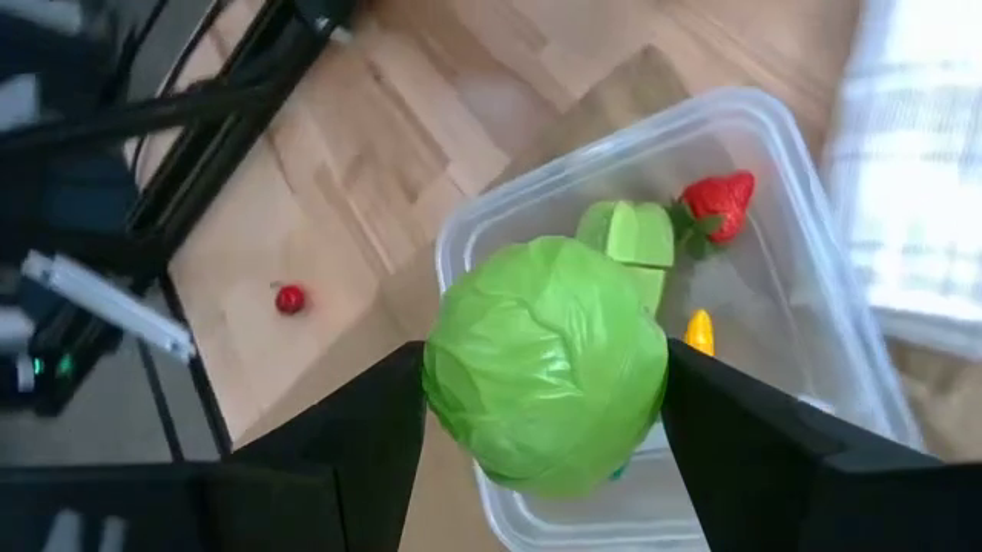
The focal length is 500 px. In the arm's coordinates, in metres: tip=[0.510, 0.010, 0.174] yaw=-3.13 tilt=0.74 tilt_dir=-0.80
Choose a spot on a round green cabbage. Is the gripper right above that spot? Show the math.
Round green cabbage: pixel (547, 347)
Spot straight below the gripper: (548, 362)
Gap right in the picture ≈ 0.009 m
Gap up in the picture ≈ 0.003 m
Picture right, in the arm's axes = (cos(yaw), sin(yaw)) = (cos(-3.13), sin(-3.13)) = (-1.000, -0.012)
Picture up, in the arm's axes = (-sin(yaw), cos(yaw)) = (0.012, -1.000)
Move = gap right × picture right + gap up × picture up = 0.009 × (-1.000, -0.012) + 0.003 × (0.012, -1.000) = (-0.009, -0.003) m
New position = tip + move = (0.510, 0.010) + (-0.009, -0.003) = (0.501, 0.007) m
Distance to move = √((-0.009)² + (-0.003)²) = 0.009 m
Lined up (within 0.02 m)? 0.009 < 0.02, so yes
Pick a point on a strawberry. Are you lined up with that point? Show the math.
Strawberry: pixel (711, 206)
Spot straight below the gripper: (548, 362)
Gap right in the picture ≈ 0.015 m
Gap up in the picture ≈ 0.068 m
Picture right, in the arm's axes = (cos(yaw), sin(yaw)) = (cos(-3.13), sin(-3.13)) = (-1.000, -0.012)
Picture up, in the arm's axes = (-sin(yaw), cos(yaw)) = (0.012, -1.000)
Move = gap right × picture right + gap up × picture up = 0.015 × (-1.000, -0.012) + 0.068 × (0.012, -1.000) = (-0.014, -0.068) m
New position = tip + move = (0.510, 0.010) + (-0.014, -0.068) = (0.496, -0.058) m
Distance to move = √((-0.014)² + (-0.068)²) = 0.069 m
Lined up (within 0.02 m)? 0.069 ≥ 0.02, so no
